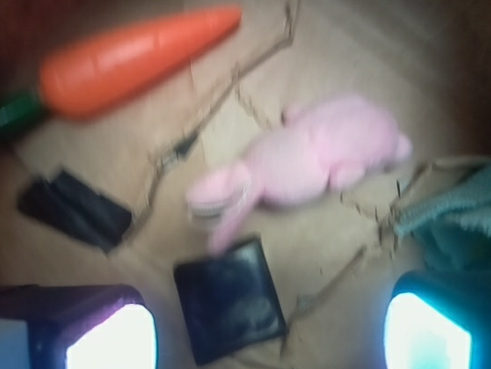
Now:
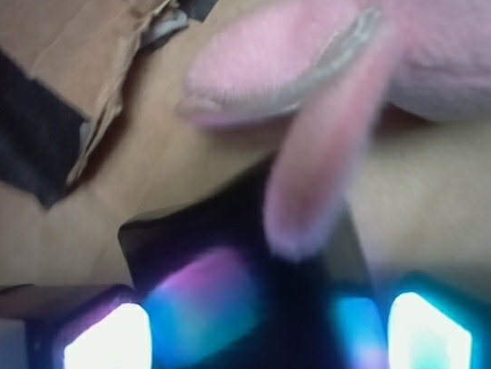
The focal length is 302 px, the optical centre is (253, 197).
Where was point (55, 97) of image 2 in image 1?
[111, 200]
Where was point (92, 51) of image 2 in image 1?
[130, 176]
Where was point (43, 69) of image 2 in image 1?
[102, 186]
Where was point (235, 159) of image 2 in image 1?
[206, 225]
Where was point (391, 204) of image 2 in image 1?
[281, 239]
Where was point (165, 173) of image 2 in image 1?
[172, 234]
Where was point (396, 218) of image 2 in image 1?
[284, 245]
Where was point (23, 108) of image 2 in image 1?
[92, 206]
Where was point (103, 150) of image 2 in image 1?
[139, 225]
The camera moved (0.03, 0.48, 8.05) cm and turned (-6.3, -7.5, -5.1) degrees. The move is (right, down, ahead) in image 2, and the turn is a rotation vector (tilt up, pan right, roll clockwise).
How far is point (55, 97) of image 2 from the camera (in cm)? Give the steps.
Same point in image 1: (111, 200)
Lens distortion: too large to triangulate
Depth ≈ 7.2 cm
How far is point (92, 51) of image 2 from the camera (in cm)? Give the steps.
Same point in image 1: (130, 176)
Lens distortion: too large to triangulate
Depth ≈ 7.1 cm
